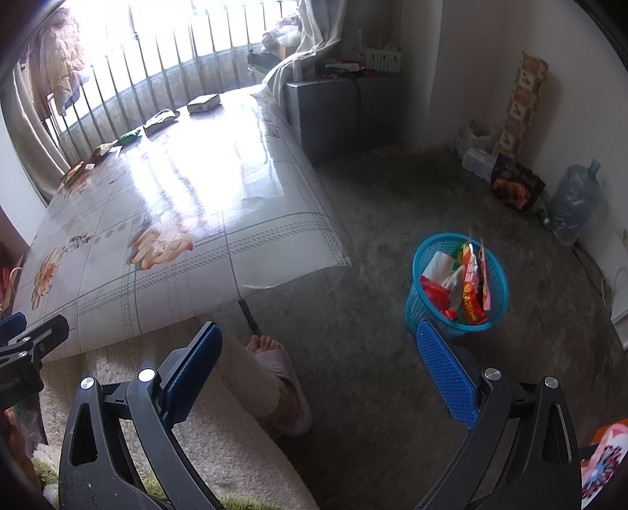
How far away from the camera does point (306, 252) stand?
164 mm

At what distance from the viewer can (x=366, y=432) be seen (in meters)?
0.47

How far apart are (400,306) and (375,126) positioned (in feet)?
2.85

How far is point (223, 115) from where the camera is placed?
14.54 inches

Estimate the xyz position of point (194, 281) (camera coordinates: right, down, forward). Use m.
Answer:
(-0.090, 0.015, 0.157)

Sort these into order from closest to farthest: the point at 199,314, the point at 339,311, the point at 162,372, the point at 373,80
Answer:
the point at 162,372 < the point at 199,314 < the point at 339,311 < the point at 373,80

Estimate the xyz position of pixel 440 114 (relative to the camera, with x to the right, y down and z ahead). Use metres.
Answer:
(0.656, -0.796, 1.022)

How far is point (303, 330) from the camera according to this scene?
625 mm

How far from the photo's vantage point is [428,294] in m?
0.49

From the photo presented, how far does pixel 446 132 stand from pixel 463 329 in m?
1.24

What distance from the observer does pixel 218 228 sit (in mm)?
184

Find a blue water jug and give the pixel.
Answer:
(573,204)

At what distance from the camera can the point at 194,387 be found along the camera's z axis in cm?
7.1

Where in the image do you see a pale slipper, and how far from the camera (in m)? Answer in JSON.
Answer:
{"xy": [276, 359], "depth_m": 0.509}

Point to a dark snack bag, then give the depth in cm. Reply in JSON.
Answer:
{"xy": [516, 186], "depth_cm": 82.6}

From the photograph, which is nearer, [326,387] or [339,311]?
[326,387]

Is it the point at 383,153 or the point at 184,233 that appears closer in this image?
the point at 184,233

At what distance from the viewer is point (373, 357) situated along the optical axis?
0.58m

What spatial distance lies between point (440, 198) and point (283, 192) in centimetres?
92.8

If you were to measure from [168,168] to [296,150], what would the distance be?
179mm

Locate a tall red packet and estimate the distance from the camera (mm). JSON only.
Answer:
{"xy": [471, 286], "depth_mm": 445}

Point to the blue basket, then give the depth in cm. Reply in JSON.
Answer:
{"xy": [418, 292], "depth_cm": 46.5}
